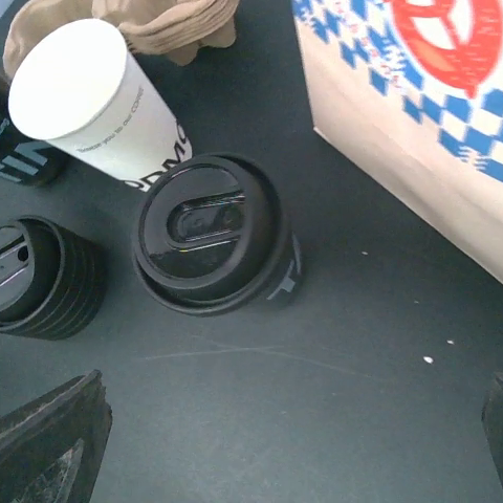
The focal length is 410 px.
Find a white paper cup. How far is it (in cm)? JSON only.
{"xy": [89, 101], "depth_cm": 24.2}
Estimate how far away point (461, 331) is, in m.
0.253
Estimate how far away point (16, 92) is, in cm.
26.4
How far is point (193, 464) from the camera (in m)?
0.276
